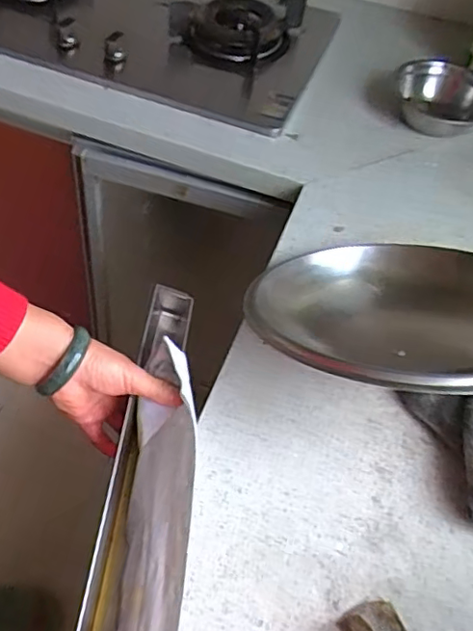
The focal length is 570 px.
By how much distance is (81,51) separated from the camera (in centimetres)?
96.6

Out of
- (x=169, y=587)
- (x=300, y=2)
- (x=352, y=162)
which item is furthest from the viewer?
(x=300, y=2)

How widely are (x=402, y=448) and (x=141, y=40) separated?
0.78m

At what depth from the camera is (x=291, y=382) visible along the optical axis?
0.62 metres

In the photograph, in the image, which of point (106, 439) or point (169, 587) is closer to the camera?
point (169, 587)

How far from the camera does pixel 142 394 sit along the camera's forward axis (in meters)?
0.49

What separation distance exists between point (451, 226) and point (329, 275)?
0.21m

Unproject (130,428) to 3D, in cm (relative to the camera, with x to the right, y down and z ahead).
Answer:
(-10.0, 10.7, 52.9)

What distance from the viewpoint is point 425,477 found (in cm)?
58.0

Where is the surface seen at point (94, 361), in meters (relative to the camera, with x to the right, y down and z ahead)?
(-0.120, 0.039, 0.473)

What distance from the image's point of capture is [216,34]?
37.88 inches

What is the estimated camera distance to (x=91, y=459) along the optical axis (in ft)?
4.72

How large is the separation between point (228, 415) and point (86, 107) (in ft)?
1.76

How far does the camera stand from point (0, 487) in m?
1.37

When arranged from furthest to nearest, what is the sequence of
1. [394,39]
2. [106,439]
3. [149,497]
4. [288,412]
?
1. [394,39]
2. [288,412]
3. [106,439]
4. [149,497]

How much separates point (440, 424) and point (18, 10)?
3.211 ft

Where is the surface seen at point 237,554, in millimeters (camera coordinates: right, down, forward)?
(0, 212, 503)

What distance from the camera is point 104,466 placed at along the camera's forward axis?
1423 mm

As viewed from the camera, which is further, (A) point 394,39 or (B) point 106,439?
(A) point 394,39

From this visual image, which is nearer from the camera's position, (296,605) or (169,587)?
(169,587)

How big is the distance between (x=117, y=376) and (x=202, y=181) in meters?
0.47

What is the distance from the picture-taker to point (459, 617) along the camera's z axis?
1.650 ft

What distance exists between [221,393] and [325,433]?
0.11 metres
